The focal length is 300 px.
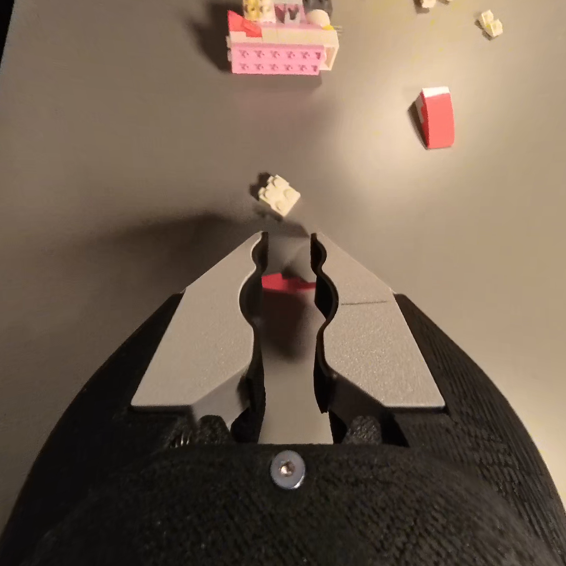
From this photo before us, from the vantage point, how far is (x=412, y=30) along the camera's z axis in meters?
0.177

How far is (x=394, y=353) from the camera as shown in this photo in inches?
2.99

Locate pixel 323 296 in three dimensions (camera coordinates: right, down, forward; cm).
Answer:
(1.5, 0.4, 10.6)

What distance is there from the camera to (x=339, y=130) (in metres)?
0.165

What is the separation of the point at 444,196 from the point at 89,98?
8.00 inches

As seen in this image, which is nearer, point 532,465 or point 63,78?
point 532,465

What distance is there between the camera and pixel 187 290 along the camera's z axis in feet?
0.324

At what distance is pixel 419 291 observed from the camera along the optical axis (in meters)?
0.158

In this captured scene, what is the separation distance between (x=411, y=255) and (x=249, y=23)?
5.69 inches

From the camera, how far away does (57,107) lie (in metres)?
0.154

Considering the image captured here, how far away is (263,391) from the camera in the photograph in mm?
145

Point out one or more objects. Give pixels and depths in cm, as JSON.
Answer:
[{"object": "cream brick", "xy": [278, 196], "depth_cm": 15.5}, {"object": "pink brick model", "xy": [281, 41], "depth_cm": 14.4}]

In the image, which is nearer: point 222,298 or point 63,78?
point 222,298

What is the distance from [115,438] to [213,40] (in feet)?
0.661

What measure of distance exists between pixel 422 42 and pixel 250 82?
11.5cm

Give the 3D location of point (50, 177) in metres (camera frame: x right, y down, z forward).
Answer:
(-0.116, -0.054, 0.150)

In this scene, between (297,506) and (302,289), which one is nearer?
(297,506)

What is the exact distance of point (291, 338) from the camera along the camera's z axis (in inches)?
5.93
